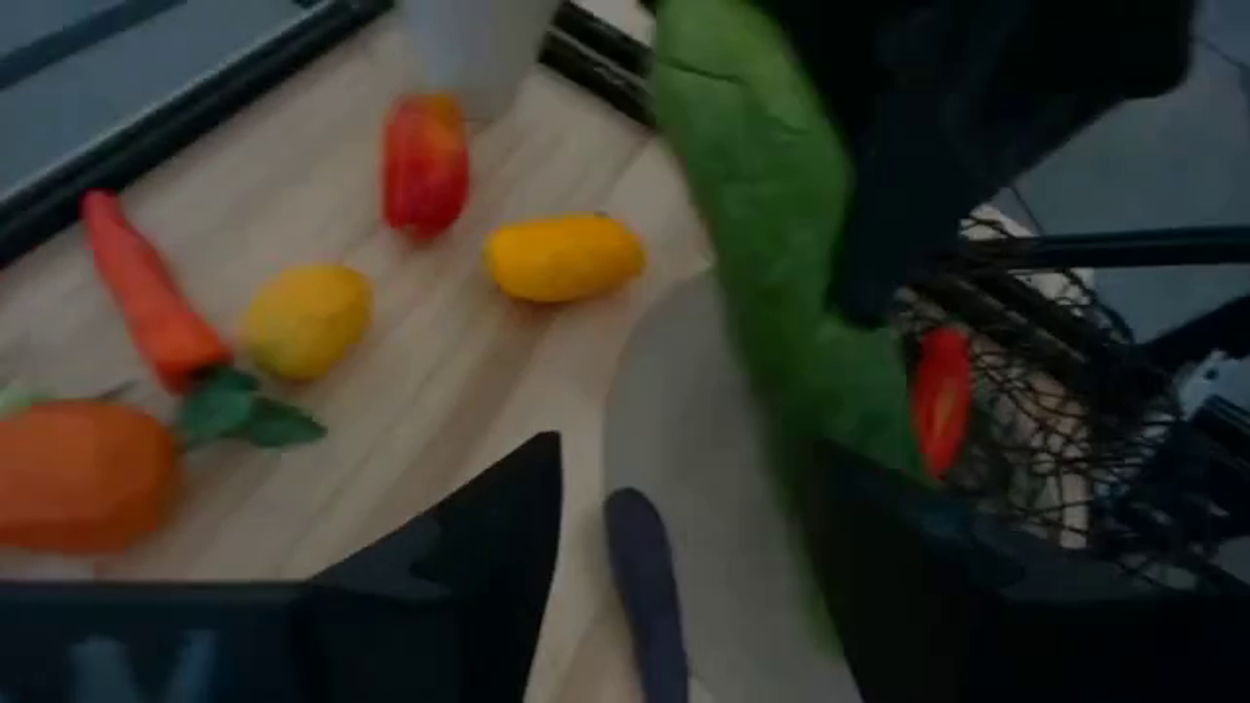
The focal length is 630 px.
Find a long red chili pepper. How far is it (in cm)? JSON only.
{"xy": [180, 344], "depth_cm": 32.5}
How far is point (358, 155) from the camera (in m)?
0.458
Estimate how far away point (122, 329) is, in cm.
35.3
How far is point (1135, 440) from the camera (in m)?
0.539
